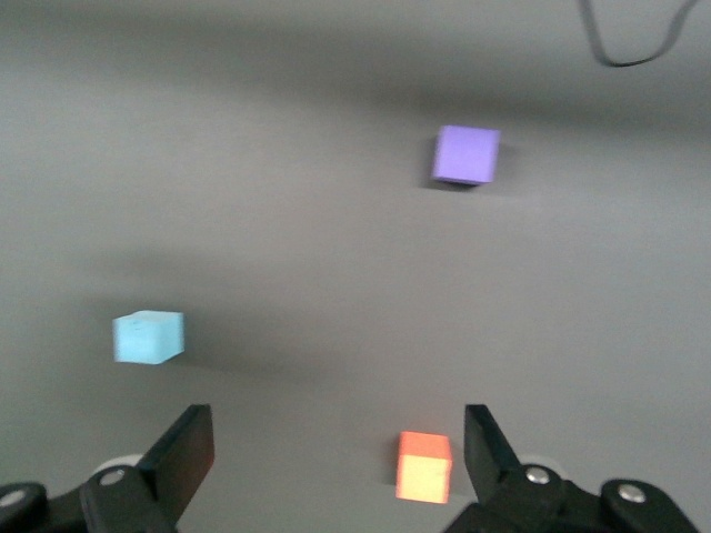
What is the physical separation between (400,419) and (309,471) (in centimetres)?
16.0

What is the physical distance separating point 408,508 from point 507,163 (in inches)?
19.86

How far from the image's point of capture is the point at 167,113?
59.2cm

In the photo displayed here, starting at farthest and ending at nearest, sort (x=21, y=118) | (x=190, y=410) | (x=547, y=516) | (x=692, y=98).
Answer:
1. (x=21, y=118)
2. (x=692, y=98)
3. (x=190, y=410)
4. (x=547, y=516)

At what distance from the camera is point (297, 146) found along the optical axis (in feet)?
1.896

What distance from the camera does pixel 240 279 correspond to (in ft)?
2.004

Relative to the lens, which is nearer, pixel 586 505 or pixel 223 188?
pixel 586 505

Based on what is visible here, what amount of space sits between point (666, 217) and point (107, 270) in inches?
30.28

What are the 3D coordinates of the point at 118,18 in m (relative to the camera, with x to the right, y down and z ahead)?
(-0.329, -0.343, 0.584)

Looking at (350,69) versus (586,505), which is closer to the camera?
(586,505)

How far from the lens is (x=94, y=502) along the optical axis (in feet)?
0.322

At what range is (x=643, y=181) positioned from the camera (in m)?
0.535

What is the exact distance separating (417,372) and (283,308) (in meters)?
0.207

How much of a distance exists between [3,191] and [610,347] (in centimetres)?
89.2

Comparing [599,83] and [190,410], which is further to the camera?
[599,83]

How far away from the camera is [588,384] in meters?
0.573

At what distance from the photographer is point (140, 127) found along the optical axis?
1.965 feet

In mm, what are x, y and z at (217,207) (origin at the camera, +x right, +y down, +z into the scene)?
(-198, -86, 601)

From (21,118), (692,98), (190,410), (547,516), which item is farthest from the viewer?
(21,118)

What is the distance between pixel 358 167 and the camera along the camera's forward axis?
1.878 ft

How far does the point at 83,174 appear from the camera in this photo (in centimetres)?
61.7

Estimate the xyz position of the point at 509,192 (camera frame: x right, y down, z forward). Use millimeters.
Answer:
(195, -98, 555)

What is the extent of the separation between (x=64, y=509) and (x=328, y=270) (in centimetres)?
49.5
